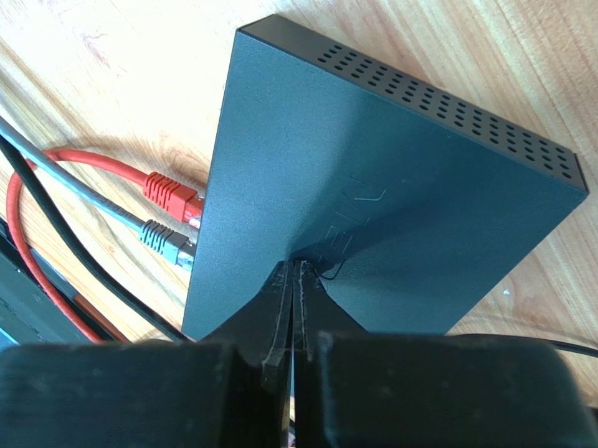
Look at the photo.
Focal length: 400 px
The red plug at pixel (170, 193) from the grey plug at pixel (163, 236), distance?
Around 0.028 meters.
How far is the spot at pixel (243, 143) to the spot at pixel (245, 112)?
Around 0.011 meters.
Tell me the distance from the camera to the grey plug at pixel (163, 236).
Around 0.186 meters.
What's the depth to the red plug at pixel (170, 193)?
Around 0.168 meters.
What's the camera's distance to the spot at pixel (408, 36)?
Around 0.115 meters.
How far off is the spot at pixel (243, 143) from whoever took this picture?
Around 0.126 meters.
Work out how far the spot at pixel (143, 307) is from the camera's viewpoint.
Around 0.238 meters.
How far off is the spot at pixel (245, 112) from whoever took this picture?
Around 0.119 meters.
